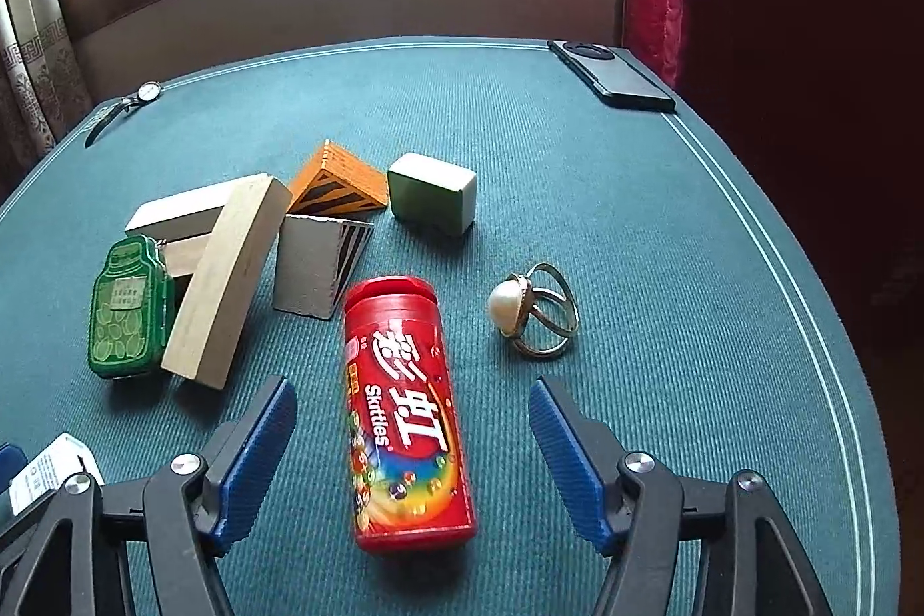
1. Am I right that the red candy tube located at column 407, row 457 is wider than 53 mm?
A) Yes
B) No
B
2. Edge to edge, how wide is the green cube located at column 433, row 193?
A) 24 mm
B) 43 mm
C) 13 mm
B
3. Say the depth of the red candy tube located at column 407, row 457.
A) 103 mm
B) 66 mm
A
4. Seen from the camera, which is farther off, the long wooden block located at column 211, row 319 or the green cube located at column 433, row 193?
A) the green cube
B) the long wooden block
A
